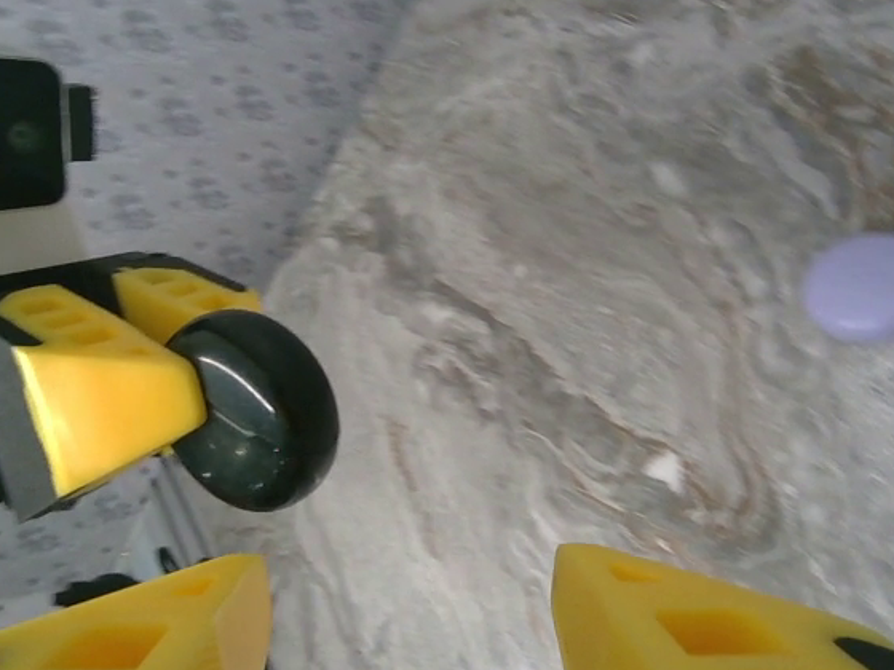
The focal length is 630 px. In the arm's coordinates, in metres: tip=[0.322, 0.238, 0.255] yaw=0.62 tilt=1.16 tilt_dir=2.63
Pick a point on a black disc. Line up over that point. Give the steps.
Black disc: at (264, 450)
Where the gripper would land: (851, 651)
Error right in the image ≈ -0.043 m
Error up in the image ≈ 0.032 m
Image right, in the arm's axes = (cos(yaw), sin(yaw)) = (cos(0.62), sin(0.62)) = (0.814, 0.581)
Image up, in the arm's axes = (-sin(yaw), cos(yaw)) = (-0.581, 0.814)
Move = error right × image right + error up × image up = -0.043 × (0.814, 0.581) + 0.032 × (-0.581, 0.814) = (-0.054, 0.001) m
Target = tip + move = (0.322, 0.238) + (-0.054, 0.001) = (0.268, 0.239) m
Length of the move = √((-0.054)² + 0.001²) = 0.054 m
Lined up to begin with (within 0.02 m)? 0.054 ≥ 0.02, so no
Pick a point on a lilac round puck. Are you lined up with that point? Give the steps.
Lilac round puck: at (859, 279)
Where the gripper would land: (851, 651)
Error right in the image ≈ 0.056 m
Error up in the image ≈ 0.141 m
Image right, in the arm's axes = (cos(yaw), sin(yaw)) = (cos(0.62), sin(0.62)) = (0.814, 0.581)
Image up, in the arm's axes = (-sin(yaw), cos(yaw)) = (-0.581, 0.814)
Move = error right × image right + error up × image up = 0.056 × (0.814, 0.581) + 0.141 × (-0.581, 0.814) = (-0.036, 0.147) m
Target = tip + move = (0.322, 0.238) + (-0.036, 0.147) = (0.286, 0.385) m
Length of the move = √((-0.036)² + 0.147²) = 0.151 m
Lined up (within 0.02 m)? 0.151 ≥ 0.02, so no
